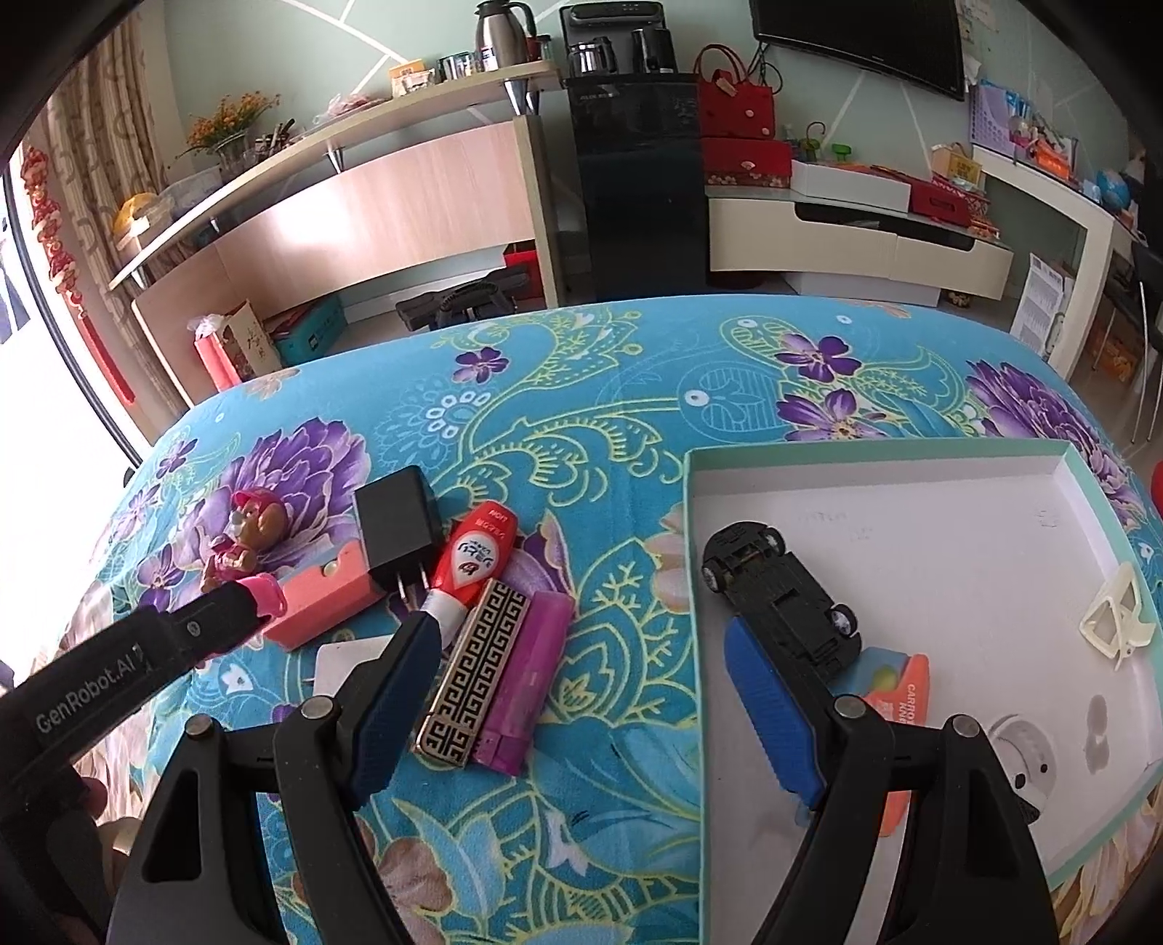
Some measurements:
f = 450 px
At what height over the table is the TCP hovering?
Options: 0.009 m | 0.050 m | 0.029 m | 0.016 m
0.050 m
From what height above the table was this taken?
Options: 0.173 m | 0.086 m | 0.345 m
0.173 m
